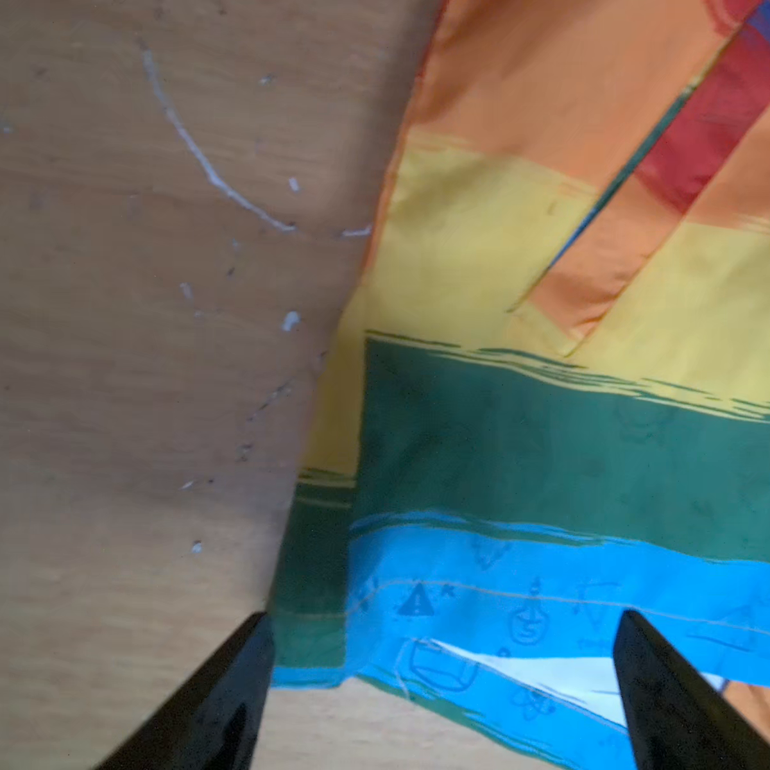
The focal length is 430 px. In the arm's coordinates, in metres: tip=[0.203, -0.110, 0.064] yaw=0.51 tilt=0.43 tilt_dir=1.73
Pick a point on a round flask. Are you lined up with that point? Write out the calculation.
Round flask: pixel (527, 622)
Spot straight below the gripper: (401, 535)
Offset right in the image ≈ 0.044 m
Offset up in the image ≈ -0.032 m
Image right, in the arm's axes = (cos(yaw), sin(yaw)) = (cos(0.51), sin(0.51)) = (0.873, 0.488)
Image up, in the arm's axes = (-sin(yaw), cos(yaw)) = (-0.488, 0.873)
Move = offset right × image right + offset up × image up = 0.044 × (0.873, 0.488) + (-0.032) × (-0.488, 0.873) = (0.054, -0.006) m
Goal = tip + move = (0.203, -0.110) + (0.054, -0.006) = (0.257, -0.116) m
Length of the move = √(0.054² + (-0.006)²) = 0.054 m
Lined up (within 0.02 m)? 0.054 ≥ 0.02, so no
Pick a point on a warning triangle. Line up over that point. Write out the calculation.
Warning triangle: pixel (415, 599)
Spot straight below the gripper: (401, 535)
Offset right in the image ≈ 0.005 m
Offset up in the image ≈ -0.022 m
Image right, in the arm's axes = (cos(yaw), sin(yaw)) = (cos(0.51), sin(0.51)) = (0.873, 0.488)
Image up, in the arm's axes = (-sin(yaw), cos(yaw)) = (-0.488, 0.873)
Move = offset right × image right + offset up × image up = 0.005 × (0.873, 0.488) + (-0.022) × (-0.488, 0.873) = (0.015, -0.017) m
Goal = tip + move = (0.203, -0.110) + (0.015, -0.017) = (0.218, -0.127) m
Length of the move = √(0.015² + (-0.017)²) = 0.023 m
Already lined up (within 0.02 m)? 0.023 ≥ 0.02, so no
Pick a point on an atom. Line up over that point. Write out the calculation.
Atom: pixel (532, 702)
Spot straight below the gripper: (401, 535)
Offset right in the image ≈ 0.049 m
Offset up in the image ≈ -0.063 m
Image right, in the arm's axes = (cos(yaw), sin(yaw)) = (cos(0.51), sin(0.51)) = (0.873, 0.488)
Image up, in the arm's axes = (-sin(yaw), cos(yaw)) = (-0.488, 0.873)
Move = offset right × image right + offset up × image up = 0.049 × (0.873, 0.488) + (-0.063) × (-0.488, 0.873) = (0.074, -0.031) m
Goal = tip + move = (0.203, -0.110) + (0.074, -0.031) = (0.277, -0.141) m
Length of the move = √(0.074² + (-0.031)²) = 0.080 m
Already lined up (within 0.02 m)? 0.080 ≥ 0.02, so no
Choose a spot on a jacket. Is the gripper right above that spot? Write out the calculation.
Jacket: pixel (650, 459)
Spot straight below the gripper: (401, 535)
Offset right in the image ≈ 0.083 m
Offset up in the image ≈ 0.023 m
Image right, in the arm's axes = (cos(yaw), sin(yaw)) = (cos(0.51), sin(0.51)) = (0.873, 0.488)
Image up, in the arm's axes = (-sin(yaw), cos(yaw)) = (-0.488, 0.873)
Move = offset right × image right + offset up × image up = 0.083 × (0.873, 0.488) + 0.023 × (-0.488, 0.873) = (0.061, 0.061) m
Goal = tip + move = (0.203, -0.110) + (0.061, 0.061) = (0.264, -0.049) m
Length of the move = √(0.061² + 0.061²) = 0.086 m
Lined up (within 0.02 m)? 0.086 ≥ 0.02, so no
